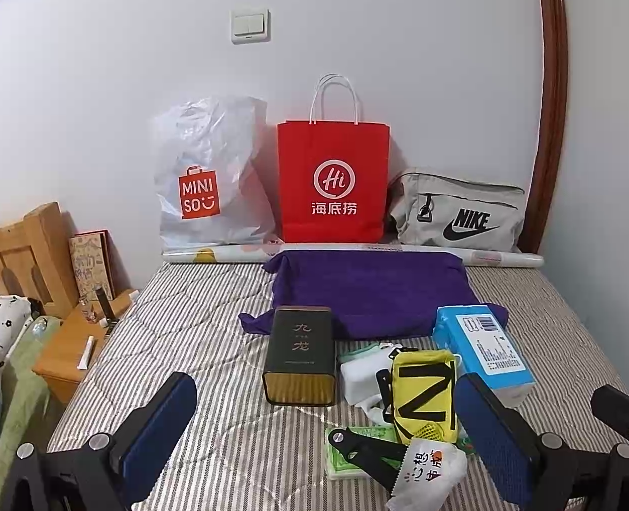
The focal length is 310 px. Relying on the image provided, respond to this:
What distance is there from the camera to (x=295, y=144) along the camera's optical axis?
596 millimetres

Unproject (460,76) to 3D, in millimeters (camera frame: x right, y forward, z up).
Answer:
(355, 617, 460)

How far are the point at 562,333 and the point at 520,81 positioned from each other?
0.66 metres

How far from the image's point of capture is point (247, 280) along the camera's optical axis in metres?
0.58

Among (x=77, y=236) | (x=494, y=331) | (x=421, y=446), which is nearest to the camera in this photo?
(x=421, y=446)

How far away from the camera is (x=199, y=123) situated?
1.794ft

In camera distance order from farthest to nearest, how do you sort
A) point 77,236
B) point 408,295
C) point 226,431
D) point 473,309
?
point 77,236 > point 408,295 > point 473,309 > point 226,431

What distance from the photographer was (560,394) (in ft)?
1.02

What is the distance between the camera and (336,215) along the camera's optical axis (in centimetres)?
66.6

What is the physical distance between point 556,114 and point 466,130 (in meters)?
0.30

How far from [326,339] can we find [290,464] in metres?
0.15

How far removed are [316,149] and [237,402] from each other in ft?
1.58

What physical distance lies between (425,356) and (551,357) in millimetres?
298

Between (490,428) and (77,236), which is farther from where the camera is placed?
(77,236)

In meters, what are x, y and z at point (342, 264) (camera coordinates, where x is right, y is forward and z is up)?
(0.053, 0.597, -0.018)

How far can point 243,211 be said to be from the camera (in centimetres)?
61.0

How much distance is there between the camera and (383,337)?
17.09 inches

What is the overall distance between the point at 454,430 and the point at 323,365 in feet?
0.53

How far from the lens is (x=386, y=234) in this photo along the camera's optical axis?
75.2cm

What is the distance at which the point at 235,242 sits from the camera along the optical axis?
2.065ft

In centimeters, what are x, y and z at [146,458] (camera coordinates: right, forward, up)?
(-4.8, 6.3, -5.5)

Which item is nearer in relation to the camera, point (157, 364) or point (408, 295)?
point (157, 364)

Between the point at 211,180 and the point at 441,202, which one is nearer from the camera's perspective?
the point at 211,180
